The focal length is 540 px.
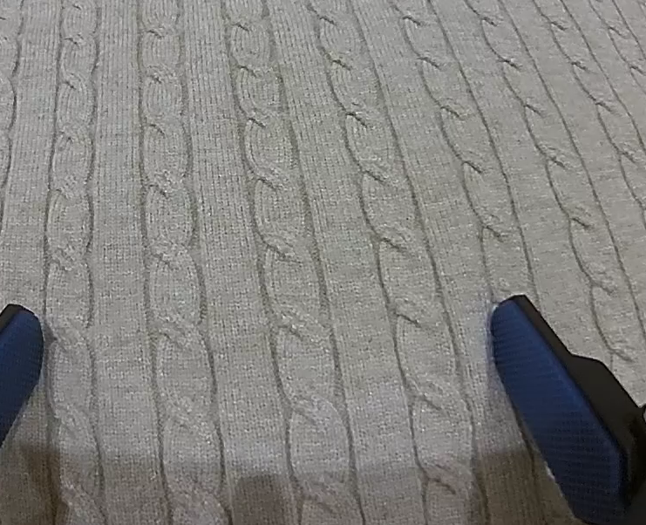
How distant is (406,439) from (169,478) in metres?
0.047

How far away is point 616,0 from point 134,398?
210 mm

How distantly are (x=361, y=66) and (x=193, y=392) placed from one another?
3.77 inches

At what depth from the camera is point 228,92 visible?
13.4 centimetres

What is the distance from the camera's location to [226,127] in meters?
0.130

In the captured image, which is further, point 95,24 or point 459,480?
point 95,24

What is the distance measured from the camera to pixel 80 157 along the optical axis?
12.3 centimetres

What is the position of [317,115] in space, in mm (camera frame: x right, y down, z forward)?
(-1, -37, 134)

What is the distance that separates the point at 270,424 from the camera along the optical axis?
0.104 meters

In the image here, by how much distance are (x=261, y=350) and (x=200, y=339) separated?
13 mm

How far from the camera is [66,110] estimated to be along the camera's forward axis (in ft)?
0.422

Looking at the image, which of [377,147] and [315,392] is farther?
[377,147]

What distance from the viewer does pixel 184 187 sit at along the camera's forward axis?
12.2 centimetres

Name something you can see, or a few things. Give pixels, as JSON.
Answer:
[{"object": "beige cable-knit sweater", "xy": [312, 130]}]

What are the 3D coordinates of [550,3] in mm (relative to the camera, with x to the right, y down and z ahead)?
(84, -87, 163)

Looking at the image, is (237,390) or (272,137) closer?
(237,390)

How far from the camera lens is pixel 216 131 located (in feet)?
0.424

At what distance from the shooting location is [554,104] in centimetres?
14.3
